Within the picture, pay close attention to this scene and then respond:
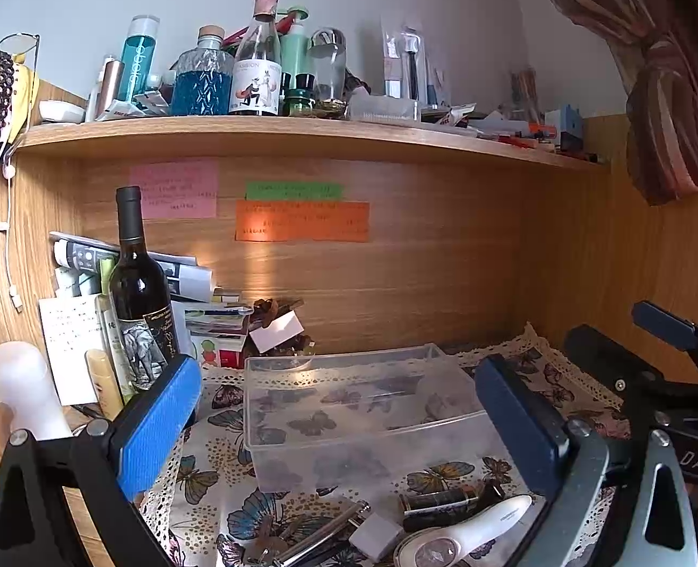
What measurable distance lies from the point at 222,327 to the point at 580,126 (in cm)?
60.6

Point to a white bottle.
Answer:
(19, 389)

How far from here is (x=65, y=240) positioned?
11.35 inches

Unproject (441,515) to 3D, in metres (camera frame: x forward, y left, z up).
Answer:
(0.248, -0.088, -0.220)

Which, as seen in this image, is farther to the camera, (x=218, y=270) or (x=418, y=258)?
(x=418, y=258)

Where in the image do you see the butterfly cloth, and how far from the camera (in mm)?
(226, 470), 290 mm

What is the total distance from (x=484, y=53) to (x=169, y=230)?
65.5 centimetres

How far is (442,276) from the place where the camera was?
1.885 feet

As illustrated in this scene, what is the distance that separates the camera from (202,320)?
14.80 inches

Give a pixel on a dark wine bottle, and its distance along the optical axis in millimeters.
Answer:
(140, 303), 286 millimeters

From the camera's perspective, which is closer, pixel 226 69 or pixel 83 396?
pixel 226 69

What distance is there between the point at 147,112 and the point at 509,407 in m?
0.350

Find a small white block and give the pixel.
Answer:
(377, 537)

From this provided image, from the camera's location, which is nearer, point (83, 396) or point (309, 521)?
point (309, 521)

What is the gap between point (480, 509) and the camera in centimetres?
24.8

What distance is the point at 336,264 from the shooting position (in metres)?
0.523

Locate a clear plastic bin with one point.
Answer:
(361, 416)

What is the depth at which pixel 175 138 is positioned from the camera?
0.259 m

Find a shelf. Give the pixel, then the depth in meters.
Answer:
(285, 131), 0.255 meters

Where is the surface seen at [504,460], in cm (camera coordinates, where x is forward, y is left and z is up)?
(31.3, -17.9, -20.6)

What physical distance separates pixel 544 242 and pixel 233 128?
527 millimetres

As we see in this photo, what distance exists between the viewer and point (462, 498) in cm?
25.7

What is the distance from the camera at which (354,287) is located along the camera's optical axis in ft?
1.774
